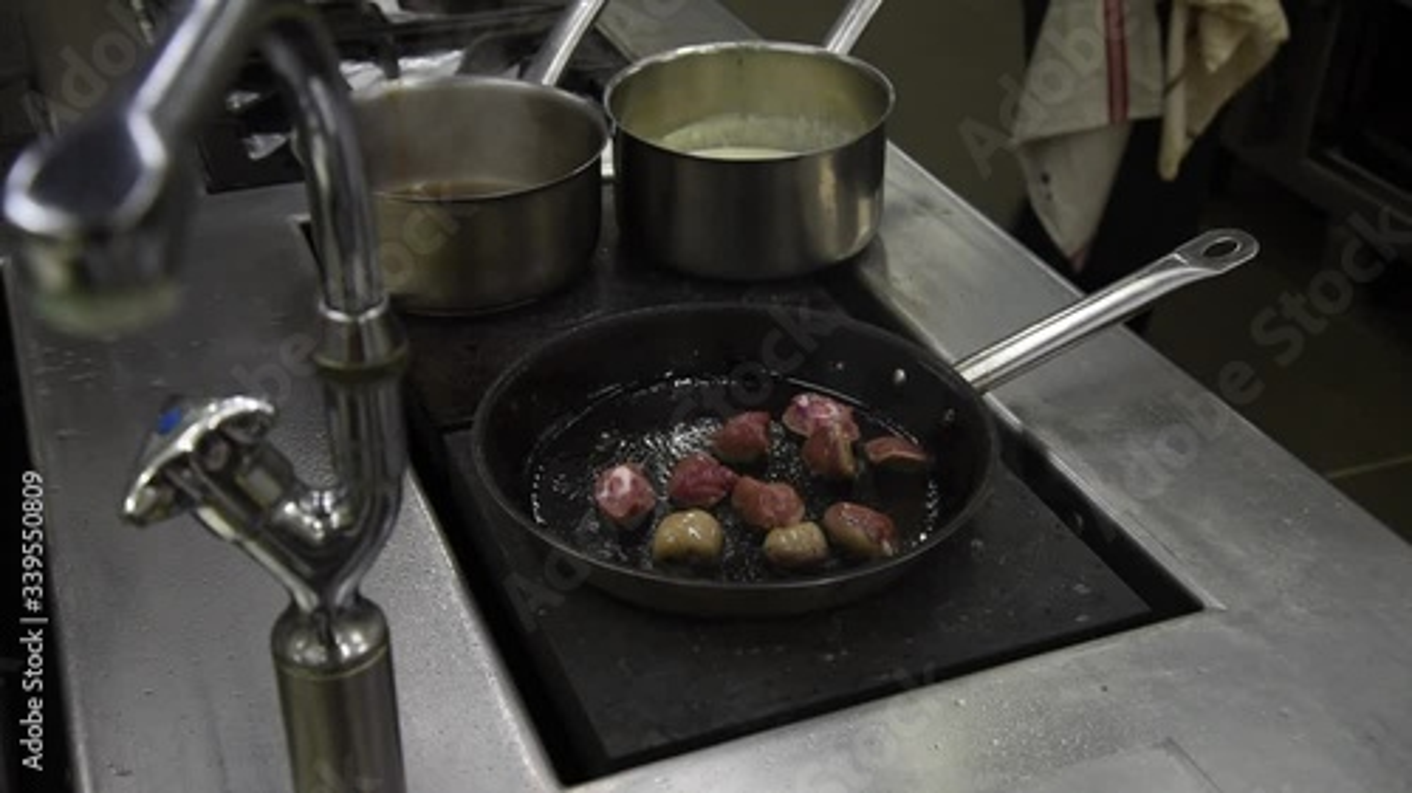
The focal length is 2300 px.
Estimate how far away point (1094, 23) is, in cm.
201.9
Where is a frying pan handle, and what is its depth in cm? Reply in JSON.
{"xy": [1108, 306], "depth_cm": 134.4}
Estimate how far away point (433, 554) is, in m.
1.25
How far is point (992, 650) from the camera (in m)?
1.19
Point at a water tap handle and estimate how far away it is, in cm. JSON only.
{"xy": [207, 461], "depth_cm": 92.3}
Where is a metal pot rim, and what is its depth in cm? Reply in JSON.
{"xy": [749, 46], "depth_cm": 161.6}
